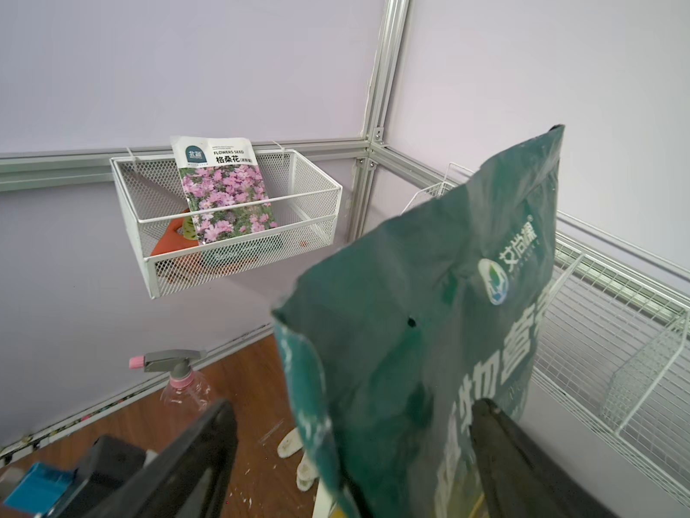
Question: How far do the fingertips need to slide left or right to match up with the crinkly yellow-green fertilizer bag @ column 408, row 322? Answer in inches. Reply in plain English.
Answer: 0.6 inches to the right to line up with the crinkly yellow-green fertilizer bag @ column 408, row 322.

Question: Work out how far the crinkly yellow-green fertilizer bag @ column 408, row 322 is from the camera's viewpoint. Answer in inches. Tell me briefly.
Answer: 3.3 inches from the camera.

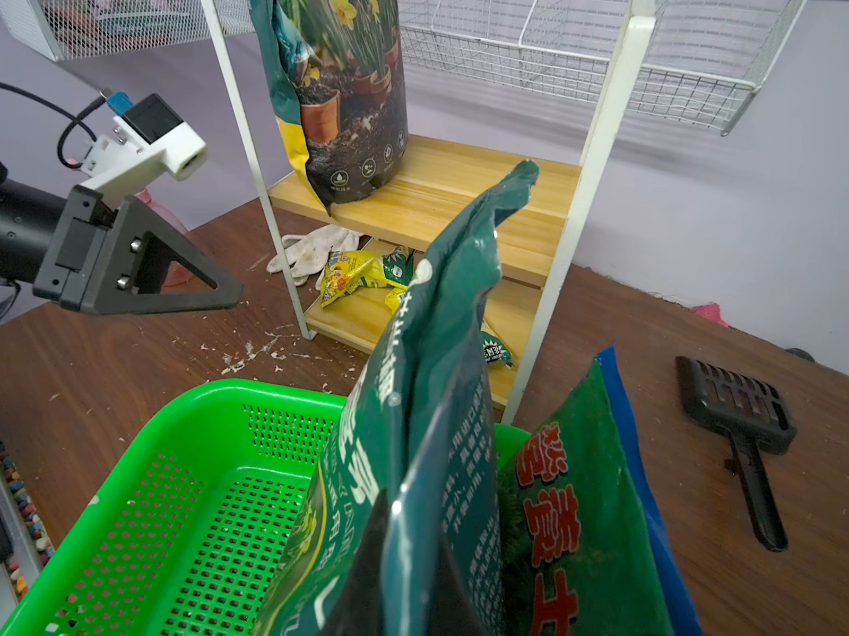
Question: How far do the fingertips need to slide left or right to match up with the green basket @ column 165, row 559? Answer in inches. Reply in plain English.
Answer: 7.9 inches to the left to line up with the green basket @ column 165, row 559.

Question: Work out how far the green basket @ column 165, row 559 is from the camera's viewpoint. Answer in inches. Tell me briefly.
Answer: 12.0 inches from the camera.

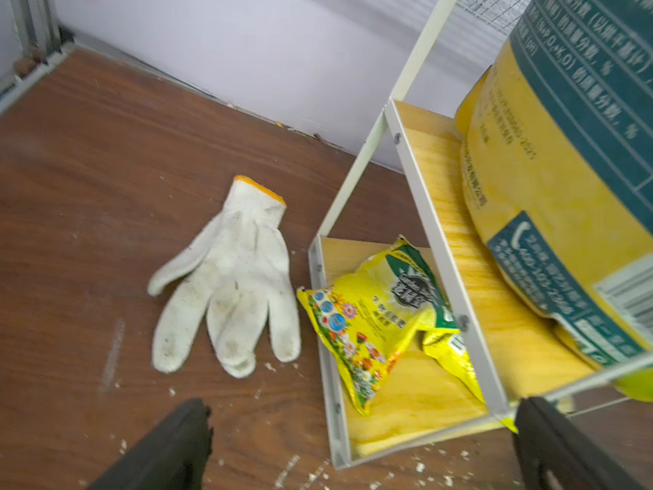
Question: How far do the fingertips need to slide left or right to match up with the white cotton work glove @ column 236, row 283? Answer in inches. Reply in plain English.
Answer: 4.5 inches to the left to line up with the white cotton work glove @ column 236, row 283.

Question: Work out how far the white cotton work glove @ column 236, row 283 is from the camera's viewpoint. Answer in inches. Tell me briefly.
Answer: 12.6 inches from the camera.

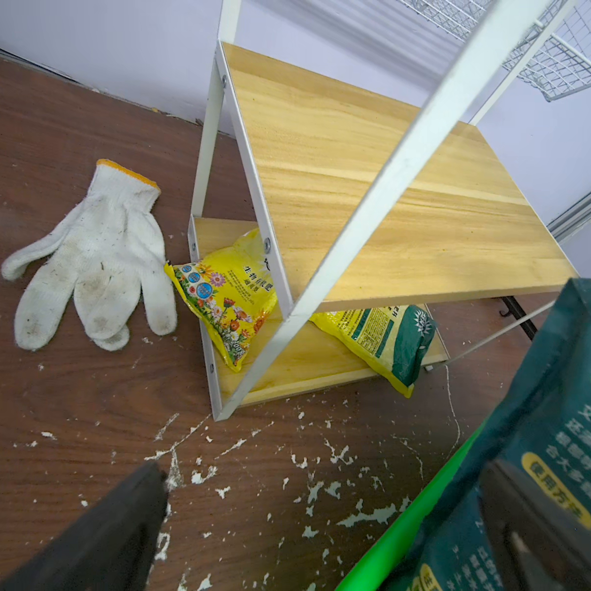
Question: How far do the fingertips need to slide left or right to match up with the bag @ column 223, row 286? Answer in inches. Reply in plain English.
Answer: 3.4 inches to the left to line up with the bag @ column 223, row 286.

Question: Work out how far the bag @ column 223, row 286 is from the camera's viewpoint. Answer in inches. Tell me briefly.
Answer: 12.0 inches from the camera.

